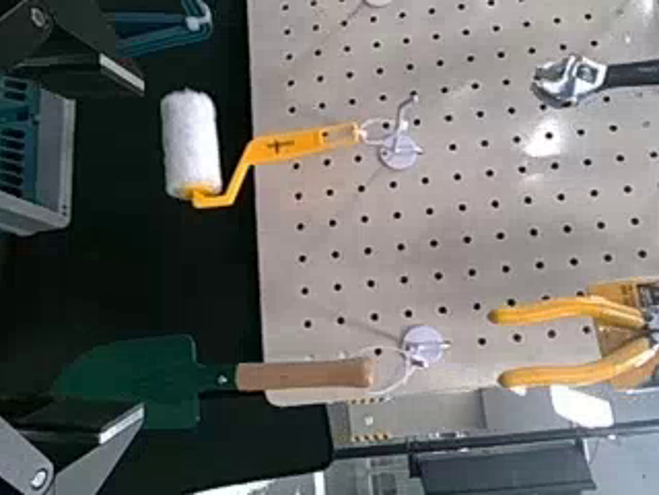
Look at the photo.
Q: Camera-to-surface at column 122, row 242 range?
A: The camera is 0.434 m from the surface at column 122, row 242.
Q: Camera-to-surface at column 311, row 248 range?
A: The camera is 0.399 m from the surface at column 311, row 248.
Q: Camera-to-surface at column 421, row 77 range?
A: The camera is 0.419 m from the surface at column 421, row 77.
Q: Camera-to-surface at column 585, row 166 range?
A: The camera is 0.381 m from the surface at column 585, row 166.
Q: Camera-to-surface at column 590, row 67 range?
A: The camera is 0.304 m from the surface at column 590, row 67.
